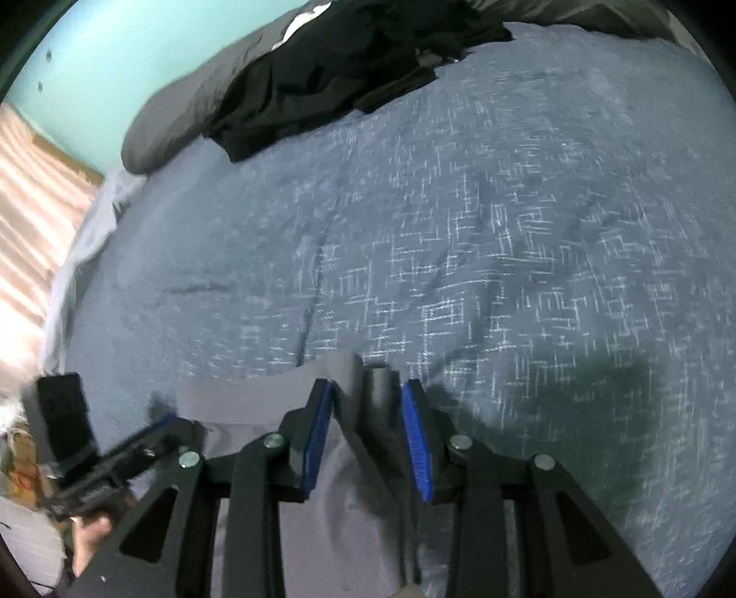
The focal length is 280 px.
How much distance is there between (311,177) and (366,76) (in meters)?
0.18

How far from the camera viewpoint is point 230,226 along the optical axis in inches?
11.04

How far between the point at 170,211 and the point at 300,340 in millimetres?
468

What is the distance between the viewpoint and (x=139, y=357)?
0.28 m

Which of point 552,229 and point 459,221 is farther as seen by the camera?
point 459,221

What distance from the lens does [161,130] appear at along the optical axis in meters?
0.57

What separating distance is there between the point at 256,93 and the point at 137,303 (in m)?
0.38

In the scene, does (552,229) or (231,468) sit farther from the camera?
(552,229)

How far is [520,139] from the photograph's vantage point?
16.8 centimetres

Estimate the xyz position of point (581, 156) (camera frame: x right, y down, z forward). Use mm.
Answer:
(160, -120, 139)

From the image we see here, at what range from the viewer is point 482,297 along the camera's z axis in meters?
0.14

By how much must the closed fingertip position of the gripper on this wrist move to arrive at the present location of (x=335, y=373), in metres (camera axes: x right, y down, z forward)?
(-0.017, -0.008, 0.009)

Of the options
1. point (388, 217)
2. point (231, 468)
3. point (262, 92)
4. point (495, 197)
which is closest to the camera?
point (231, 468)

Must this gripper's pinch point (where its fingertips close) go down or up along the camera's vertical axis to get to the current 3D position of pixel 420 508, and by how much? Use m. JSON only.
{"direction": "down", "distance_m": 0.056}

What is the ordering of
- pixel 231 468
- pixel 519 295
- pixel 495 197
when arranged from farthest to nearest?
pixel 495 197
pixel 519 295
pixel 231 468

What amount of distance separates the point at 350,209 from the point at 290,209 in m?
0.07

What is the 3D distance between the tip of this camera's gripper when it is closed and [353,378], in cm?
1.1

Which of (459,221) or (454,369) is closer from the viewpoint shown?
(454,369)

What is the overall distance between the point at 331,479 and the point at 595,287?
0.17 metres

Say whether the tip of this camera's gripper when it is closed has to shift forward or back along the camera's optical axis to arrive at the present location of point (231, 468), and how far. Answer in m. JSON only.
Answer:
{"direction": "back", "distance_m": 0.059}

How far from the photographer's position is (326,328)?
174 mm

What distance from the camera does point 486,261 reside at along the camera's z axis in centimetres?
14.6

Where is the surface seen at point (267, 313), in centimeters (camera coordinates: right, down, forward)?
(-7.3, -0.3, 20.1)

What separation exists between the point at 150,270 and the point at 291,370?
1.239ft

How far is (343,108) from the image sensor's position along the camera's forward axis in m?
0.28

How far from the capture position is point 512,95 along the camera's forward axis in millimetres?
192

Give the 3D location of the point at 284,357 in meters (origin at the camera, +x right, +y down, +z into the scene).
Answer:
(-0.053, 0.026, 0.178)
